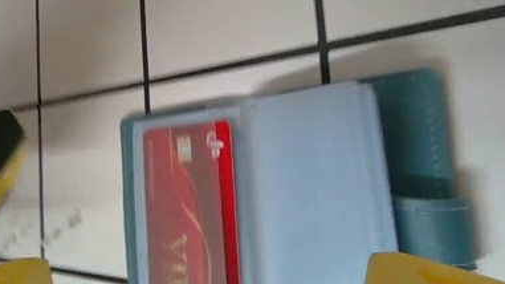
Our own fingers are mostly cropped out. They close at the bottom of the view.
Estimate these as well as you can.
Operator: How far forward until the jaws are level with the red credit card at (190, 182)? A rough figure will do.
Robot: The red credit card at (190, 182) is 5 in ahead.
